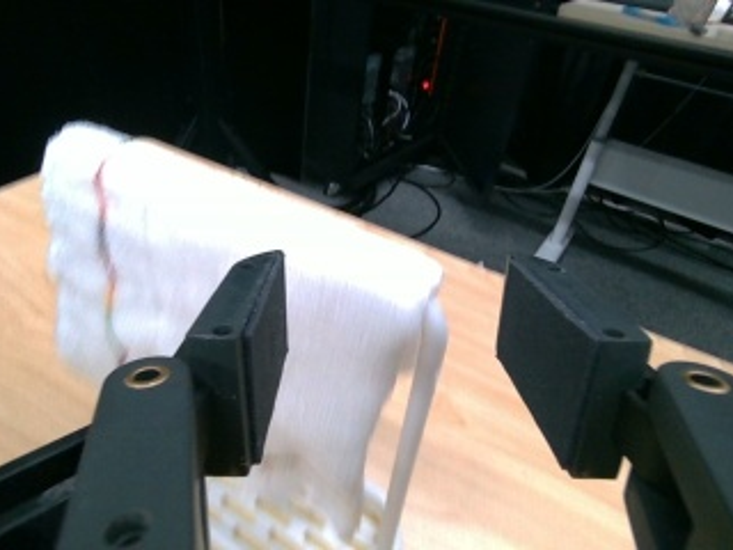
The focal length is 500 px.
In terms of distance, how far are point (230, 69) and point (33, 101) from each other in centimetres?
56.2

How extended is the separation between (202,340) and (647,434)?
0.06 m

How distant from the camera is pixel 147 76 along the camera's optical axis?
129.4 cm

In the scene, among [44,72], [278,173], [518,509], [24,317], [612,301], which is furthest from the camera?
[278,173]

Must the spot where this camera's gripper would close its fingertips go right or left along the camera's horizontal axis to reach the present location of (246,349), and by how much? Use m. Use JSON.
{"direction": "left", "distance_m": 0.023}

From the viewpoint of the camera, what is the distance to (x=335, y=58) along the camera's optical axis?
144.3 cm

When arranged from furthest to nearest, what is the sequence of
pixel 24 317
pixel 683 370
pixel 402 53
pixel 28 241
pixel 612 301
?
1. pixel 402 53
2. pixel 612 301
3. pixel 28 241
4. pixel 24 317
5. pixel 683 370

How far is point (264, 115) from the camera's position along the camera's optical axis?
154.4cm

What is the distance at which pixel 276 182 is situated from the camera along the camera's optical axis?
63.93 inches

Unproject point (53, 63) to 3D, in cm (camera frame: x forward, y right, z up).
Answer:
(110.1, -70.8, 48.0)

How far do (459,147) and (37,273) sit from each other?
1.62 m

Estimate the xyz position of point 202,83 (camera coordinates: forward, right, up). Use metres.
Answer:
(1.365, -0.454, 0.531)

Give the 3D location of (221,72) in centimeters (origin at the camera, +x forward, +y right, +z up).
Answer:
(140.7, -41.6, 58.0)

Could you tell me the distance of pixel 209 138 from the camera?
4.821 feet

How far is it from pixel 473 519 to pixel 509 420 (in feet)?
0.26

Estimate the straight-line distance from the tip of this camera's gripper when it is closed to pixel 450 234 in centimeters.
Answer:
158.2

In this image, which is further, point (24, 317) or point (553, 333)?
point (24, 317)

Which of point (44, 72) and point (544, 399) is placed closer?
point (544, 399)

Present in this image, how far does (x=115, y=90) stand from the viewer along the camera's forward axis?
1244 mm

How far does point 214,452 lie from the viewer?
0.07m

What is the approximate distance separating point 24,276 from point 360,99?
4.097ft

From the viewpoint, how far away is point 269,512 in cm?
26.2

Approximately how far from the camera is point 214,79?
54.68 inches

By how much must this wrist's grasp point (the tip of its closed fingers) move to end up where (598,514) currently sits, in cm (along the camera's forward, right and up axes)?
(18.2, 13.1, -13.5)

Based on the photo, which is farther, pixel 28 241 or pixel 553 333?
pixel 28 241

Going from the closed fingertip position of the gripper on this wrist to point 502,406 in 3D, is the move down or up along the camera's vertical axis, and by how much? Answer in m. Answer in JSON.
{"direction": "down", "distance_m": 0.085}

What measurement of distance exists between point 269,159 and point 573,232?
42.62 inches
